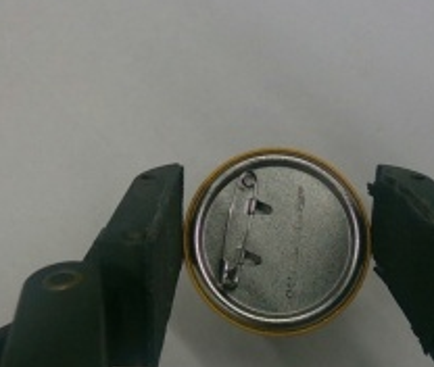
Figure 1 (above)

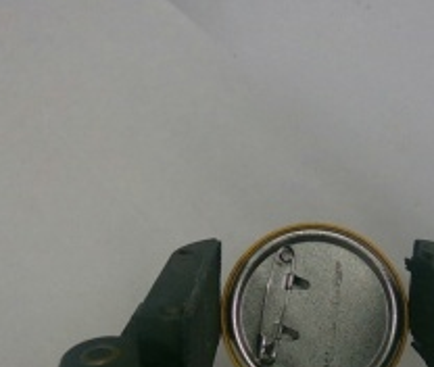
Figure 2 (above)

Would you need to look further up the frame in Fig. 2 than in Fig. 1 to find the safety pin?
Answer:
no
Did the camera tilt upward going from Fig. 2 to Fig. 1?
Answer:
no
